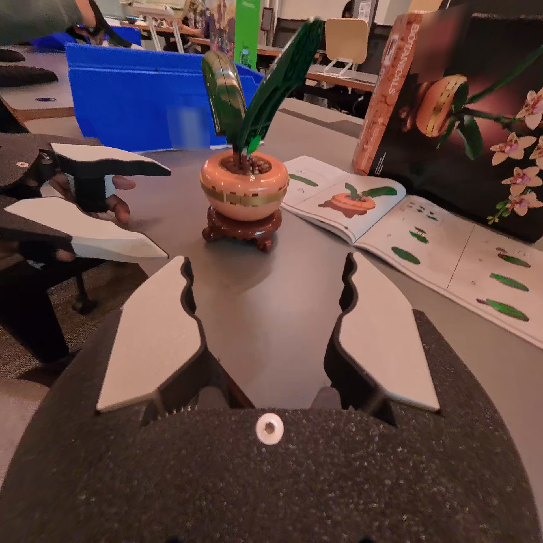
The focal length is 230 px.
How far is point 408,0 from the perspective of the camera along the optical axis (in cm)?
352.5

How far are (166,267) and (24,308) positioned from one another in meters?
0.328

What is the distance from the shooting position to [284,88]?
0.145 m

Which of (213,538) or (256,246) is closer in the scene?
(213,538)

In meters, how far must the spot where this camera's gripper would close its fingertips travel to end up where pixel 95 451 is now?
0.112

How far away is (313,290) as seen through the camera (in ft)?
0.674

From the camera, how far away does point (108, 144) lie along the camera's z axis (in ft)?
1.124

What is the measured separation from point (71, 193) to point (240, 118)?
0.169 metres

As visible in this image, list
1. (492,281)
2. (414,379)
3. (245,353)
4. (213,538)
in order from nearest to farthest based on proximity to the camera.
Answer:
(213,538)
(414,379)
(245,353)
(492,281)

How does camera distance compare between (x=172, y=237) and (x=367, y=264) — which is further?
(x=172, y=237)

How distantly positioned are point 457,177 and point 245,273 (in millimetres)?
322

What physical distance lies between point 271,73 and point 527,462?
0.884 ft

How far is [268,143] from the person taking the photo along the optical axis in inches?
18.26

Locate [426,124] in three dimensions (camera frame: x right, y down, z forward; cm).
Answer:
(20.8, -19.8, 30.6)

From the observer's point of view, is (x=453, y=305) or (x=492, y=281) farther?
(x=492, y=281)

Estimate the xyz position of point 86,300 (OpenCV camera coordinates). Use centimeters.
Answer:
(-75.0, 11.7, 92.2)

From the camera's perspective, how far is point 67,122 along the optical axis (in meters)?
0.432

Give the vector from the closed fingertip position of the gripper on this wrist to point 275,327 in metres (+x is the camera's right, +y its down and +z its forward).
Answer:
(0.005, 0.054, 0.032)

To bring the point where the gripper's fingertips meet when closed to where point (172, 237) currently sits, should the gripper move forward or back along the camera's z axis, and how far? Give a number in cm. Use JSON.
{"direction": "forward", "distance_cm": 9.5}

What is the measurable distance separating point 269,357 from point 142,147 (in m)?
0.391

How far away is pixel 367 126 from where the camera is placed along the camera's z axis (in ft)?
1.211

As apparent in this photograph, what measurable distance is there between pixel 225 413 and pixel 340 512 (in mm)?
27

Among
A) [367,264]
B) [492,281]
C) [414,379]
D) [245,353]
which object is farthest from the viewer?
[492,281]

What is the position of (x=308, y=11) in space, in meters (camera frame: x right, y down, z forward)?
(0.662, -4.635, 4.056)

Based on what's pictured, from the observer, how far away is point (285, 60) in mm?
127

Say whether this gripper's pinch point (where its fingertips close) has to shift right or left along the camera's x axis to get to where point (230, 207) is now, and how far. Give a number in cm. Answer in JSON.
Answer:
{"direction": "left", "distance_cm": 3.4}

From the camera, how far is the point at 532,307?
216 mm
